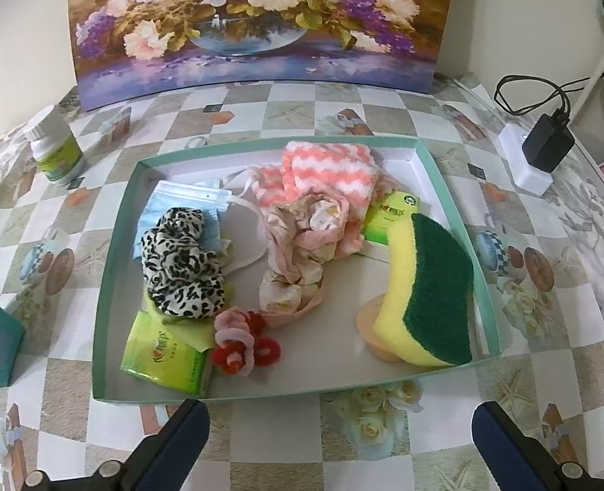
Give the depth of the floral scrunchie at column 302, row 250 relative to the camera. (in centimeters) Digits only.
21.8
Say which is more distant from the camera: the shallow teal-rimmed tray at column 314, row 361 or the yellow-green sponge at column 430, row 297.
shallow teal-rimmed tray
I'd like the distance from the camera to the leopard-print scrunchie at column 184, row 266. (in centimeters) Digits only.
19.2
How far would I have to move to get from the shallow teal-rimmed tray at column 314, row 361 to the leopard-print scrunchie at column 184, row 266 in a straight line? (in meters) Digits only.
0.109
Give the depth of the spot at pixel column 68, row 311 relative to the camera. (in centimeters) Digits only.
23.1
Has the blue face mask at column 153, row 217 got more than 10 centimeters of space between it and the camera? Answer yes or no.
yes
